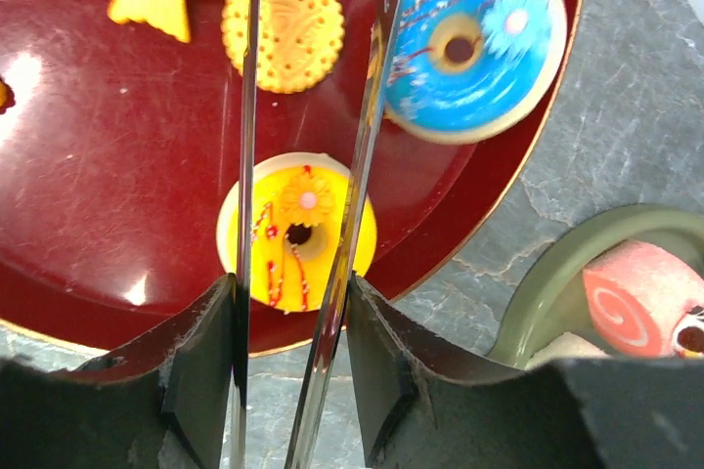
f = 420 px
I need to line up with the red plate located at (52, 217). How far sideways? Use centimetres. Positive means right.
-10
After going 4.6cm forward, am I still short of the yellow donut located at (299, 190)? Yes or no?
no
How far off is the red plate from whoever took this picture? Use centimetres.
17
